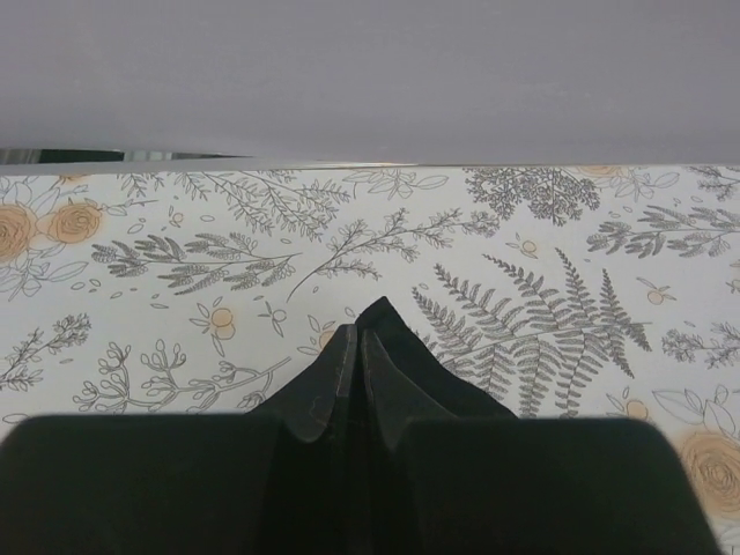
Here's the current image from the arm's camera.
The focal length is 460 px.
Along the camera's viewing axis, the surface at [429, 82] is 24.7 centimeters out.
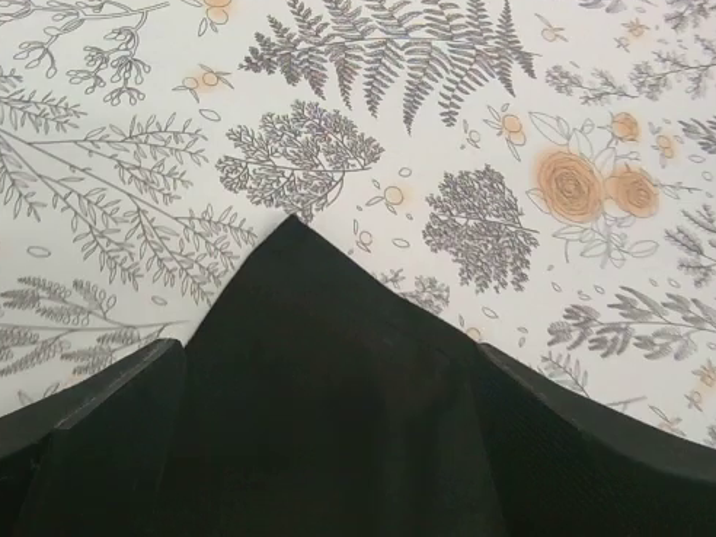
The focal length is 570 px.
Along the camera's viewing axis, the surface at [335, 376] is 22.6 centimeters out.
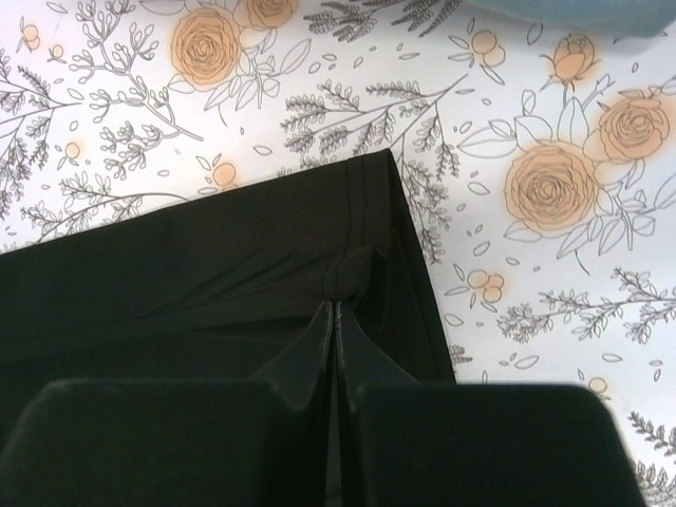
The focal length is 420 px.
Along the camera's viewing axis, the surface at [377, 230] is 19.7 centimeters out.
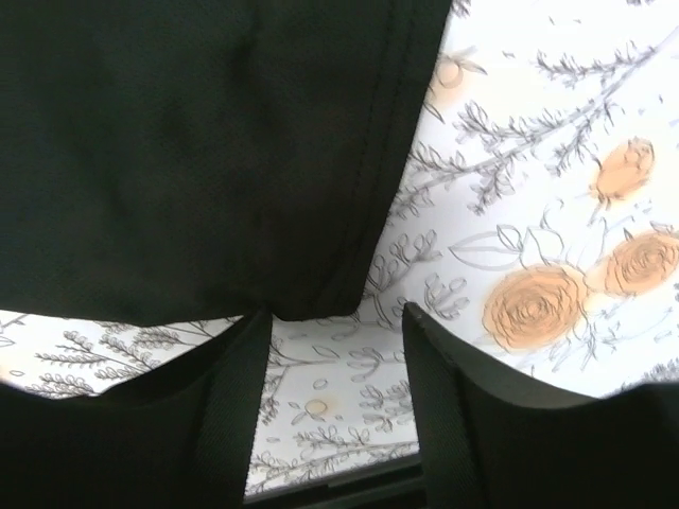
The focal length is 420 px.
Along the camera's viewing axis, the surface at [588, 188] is 13.5 centimeters out.
